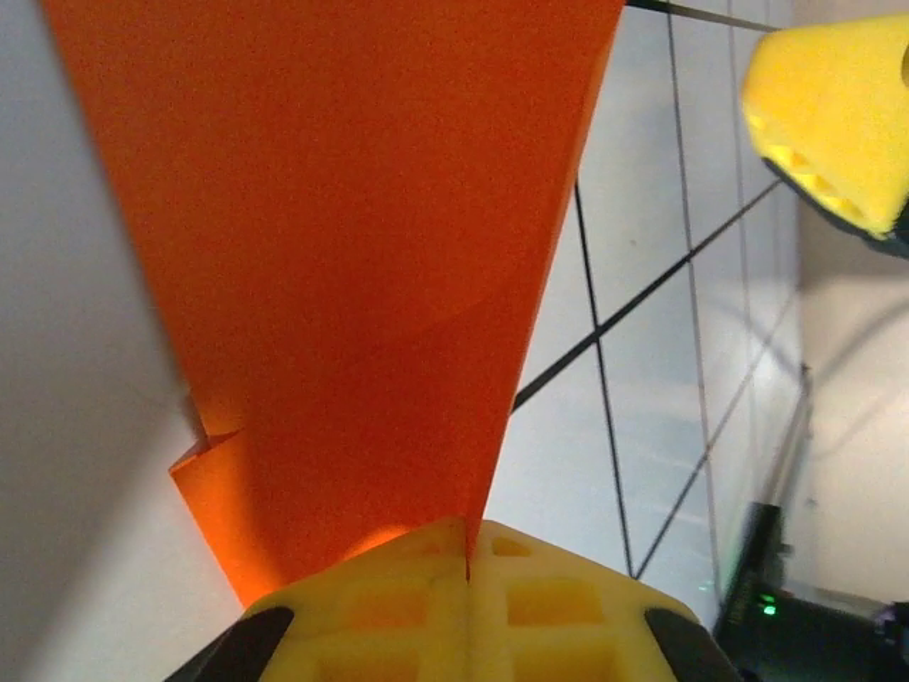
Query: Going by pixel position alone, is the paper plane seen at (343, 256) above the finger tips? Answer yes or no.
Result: yes
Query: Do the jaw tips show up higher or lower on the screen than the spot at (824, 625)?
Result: higher
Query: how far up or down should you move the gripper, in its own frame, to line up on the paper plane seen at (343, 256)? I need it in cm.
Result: 4.4cm up
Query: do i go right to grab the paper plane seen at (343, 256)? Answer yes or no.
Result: no
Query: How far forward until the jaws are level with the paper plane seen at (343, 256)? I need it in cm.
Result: roughly 2.2cm
